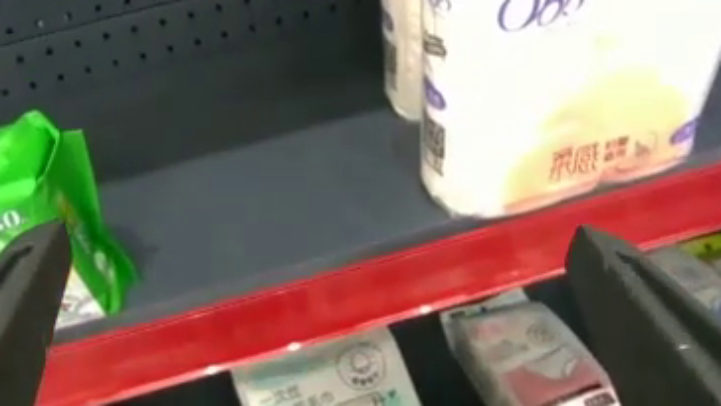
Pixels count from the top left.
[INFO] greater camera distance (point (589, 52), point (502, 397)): point (502, 397)
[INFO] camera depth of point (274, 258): 365 millimeters
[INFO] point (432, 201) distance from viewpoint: 391 millimeters
